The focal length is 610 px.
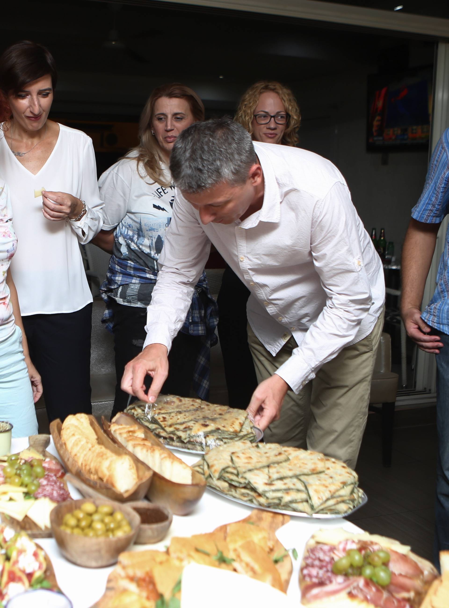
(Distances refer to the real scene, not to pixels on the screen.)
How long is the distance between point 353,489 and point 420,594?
28cm

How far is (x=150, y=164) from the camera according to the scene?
92.3 inches

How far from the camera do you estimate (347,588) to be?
2.82 ft

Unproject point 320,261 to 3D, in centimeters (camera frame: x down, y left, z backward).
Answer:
(-11, -25, -160)

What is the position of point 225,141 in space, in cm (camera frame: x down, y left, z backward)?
(-35, 0, -133)

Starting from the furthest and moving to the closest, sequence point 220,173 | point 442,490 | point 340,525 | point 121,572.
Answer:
point 442,490 > point 220,173 > point 340,525 > point 121,572

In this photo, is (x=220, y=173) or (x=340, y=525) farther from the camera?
(x=220, y=173)

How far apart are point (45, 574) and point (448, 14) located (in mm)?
3982

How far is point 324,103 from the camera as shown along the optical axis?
16.1ft

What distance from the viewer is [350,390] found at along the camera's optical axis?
6.33 ft

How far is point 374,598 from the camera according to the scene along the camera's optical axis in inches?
33.2

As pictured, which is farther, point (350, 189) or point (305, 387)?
point (350, 189)

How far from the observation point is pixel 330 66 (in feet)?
14.6

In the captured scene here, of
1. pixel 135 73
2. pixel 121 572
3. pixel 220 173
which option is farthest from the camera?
pixel 135 73

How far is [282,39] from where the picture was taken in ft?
13.5

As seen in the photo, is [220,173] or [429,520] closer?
[220,173]

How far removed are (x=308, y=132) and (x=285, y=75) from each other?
0.56m

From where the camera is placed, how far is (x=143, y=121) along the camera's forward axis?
2.41 metres

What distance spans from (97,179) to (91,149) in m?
0.13

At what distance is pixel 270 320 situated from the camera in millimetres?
2031

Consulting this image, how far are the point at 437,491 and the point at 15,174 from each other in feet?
5.53

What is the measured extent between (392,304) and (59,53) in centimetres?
298

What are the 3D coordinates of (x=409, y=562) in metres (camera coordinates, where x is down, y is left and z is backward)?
(0.39, -0.28, -0.92)
